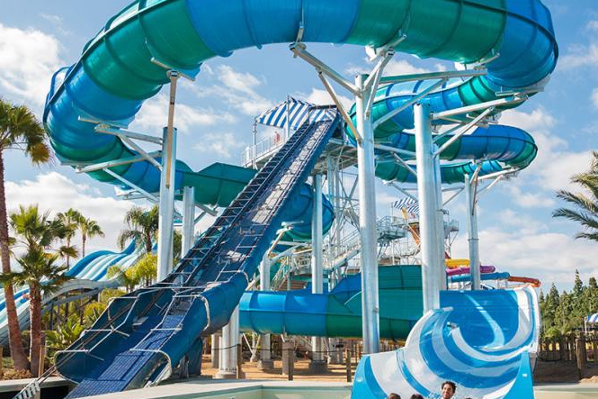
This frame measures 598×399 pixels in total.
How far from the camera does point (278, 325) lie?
19.7 meters

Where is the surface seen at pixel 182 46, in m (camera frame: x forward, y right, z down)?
(12.29, -2.32, -3.05)

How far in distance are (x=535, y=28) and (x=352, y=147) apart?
8686mm

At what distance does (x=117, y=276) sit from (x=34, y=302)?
1803 cm

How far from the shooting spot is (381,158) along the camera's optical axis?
941 inches

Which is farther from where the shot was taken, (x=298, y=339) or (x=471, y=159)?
(x=298, y=339)

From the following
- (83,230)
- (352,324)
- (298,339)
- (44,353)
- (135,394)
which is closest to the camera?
(135,394)

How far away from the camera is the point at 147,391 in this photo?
31.1 feet

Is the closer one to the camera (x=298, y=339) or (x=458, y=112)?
(x=458, y=112)

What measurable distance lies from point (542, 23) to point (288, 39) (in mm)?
5830

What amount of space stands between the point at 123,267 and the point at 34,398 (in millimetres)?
28431

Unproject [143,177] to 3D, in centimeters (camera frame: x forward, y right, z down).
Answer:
(2046, -523, -72)

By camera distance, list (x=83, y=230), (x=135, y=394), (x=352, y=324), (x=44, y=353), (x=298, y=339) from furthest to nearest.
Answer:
1. (x=83, y=230)
2. (x=298, y=339)
3. (x=352, y=324)
4. (x=44, y=353)
5. (x=135, y=394)

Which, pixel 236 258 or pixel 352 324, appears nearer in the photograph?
pixel 236 258

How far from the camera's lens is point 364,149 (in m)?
14.0

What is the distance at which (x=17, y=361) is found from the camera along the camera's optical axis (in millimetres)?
15516

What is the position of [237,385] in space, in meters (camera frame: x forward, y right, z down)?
(10.91, -1.11, 3.38)

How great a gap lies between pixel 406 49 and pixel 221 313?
6795 mm

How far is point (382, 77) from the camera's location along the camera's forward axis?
559 inches

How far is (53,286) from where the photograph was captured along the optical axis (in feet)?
54.0

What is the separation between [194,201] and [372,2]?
12015 millimetres

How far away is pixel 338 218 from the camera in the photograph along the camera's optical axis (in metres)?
23.7

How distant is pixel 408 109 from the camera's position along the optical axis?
19.6 metres
